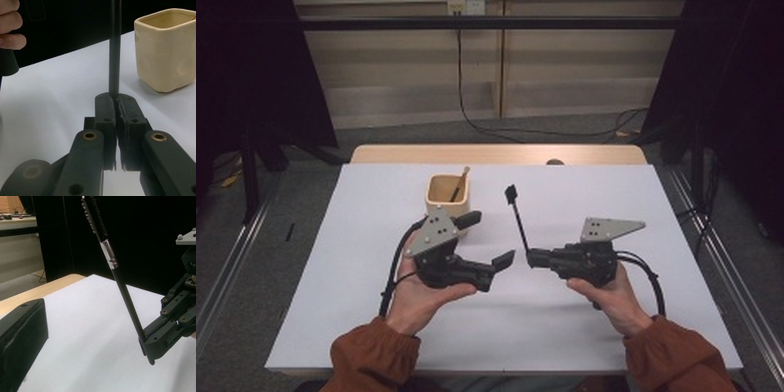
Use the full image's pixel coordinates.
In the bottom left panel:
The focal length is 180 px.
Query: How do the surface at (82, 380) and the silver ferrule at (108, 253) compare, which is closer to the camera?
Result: I'd say the silver ferrule at (108, 253).
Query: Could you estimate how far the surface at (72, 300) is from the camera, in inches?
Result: Its depth is about 19.0 in.
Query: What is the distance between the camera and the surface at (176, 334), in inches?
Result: Approximately 6.4 in.
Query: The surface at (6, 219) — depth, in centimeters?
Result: Close to 149.8 cm.
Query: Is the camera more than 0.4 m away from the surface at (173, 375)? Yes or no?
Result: no
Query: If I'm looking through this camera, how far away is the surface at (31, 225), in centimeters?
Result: Maybe 154.1 cm.
